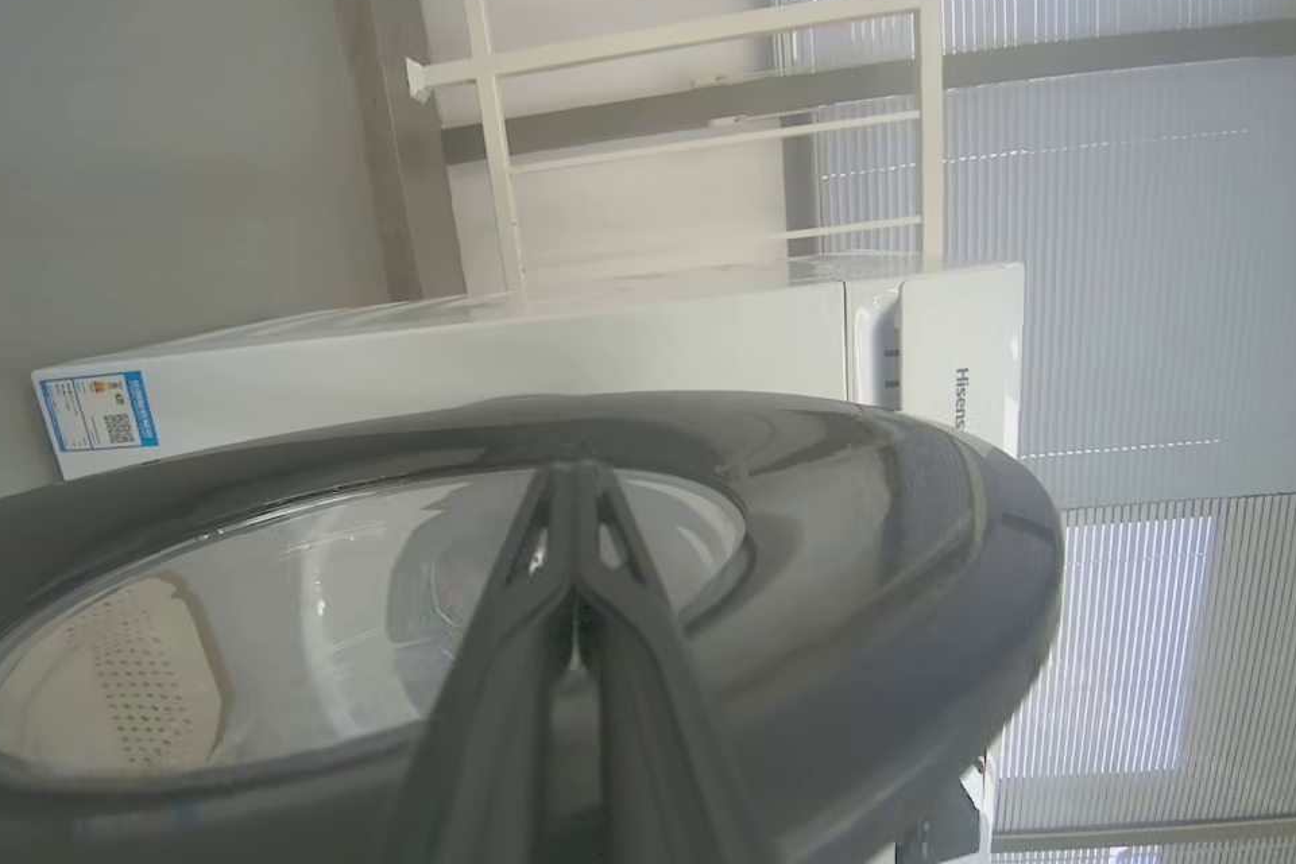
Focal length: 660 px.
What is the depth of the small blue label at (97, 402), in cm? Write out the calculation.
True size: about 6.4 cm
Edge pixels: (94, 374), (102, 449)
Size in the image = sqrt((102 - 94)^2 + (449 - 374)^2) = 75 px
Distance from the camera = focal length * true size / size in the image = 660 * 6.4 / 75 = 56.3 cm
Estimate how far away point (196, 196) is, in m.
0.706
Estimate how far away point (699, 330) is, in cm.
44.3
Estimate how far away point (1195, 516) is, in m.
1.205
